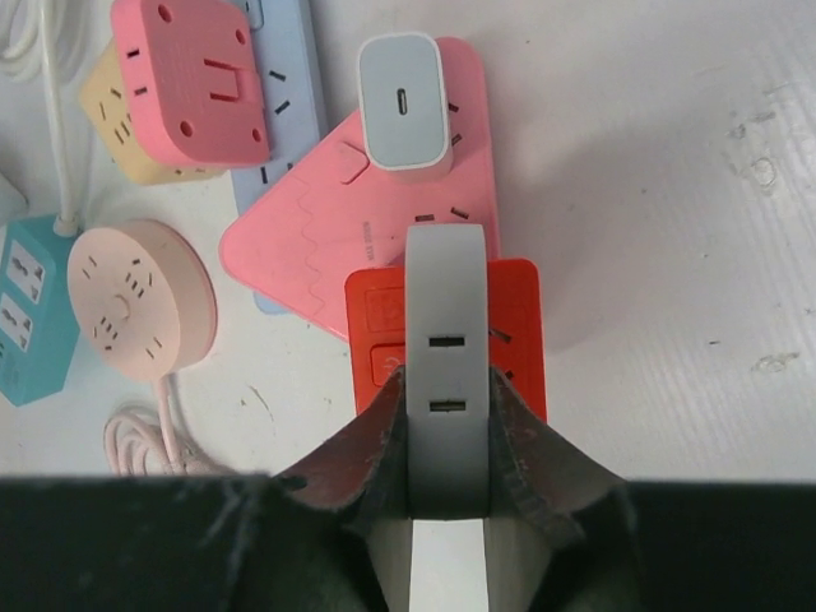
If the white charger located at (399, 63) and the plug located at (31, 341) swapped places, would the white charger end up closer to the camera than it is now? no
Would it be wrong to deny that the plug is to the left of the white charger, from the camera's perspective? yes
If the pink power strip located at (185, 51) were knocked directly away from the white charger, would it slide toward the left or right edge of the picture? left
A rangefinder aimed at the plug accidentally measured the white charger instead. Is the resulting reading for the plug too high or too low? too low
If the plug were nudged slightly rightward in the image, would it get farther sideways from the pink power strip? no
